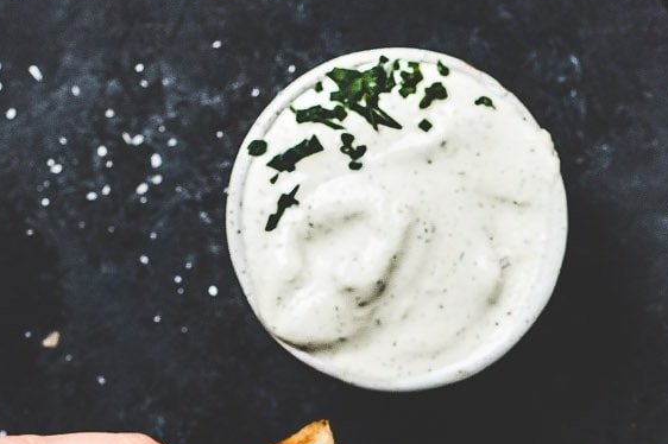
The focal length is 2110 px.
Prompt: What distance is the bowl of white dip from the camera at?
Response: 57.7 cm.

Prompt: Please give distance of the bowl of white dip at (397, 217) from the point at (48, 210).
Response: 12.4 cm.

Prompt: Tell me the distance from the viewpoint to the point at (245, 83).
Response: 63.8 cm.

